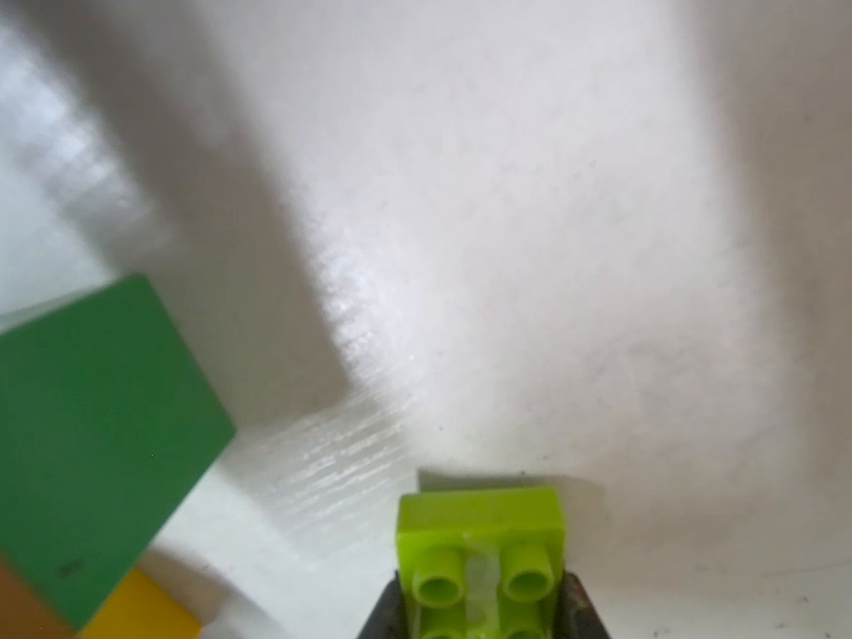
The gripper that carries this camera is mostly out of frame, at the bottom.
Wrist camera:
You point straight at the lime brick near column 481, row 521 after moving 0.2 centimeters right and 2.3 centimeters up.
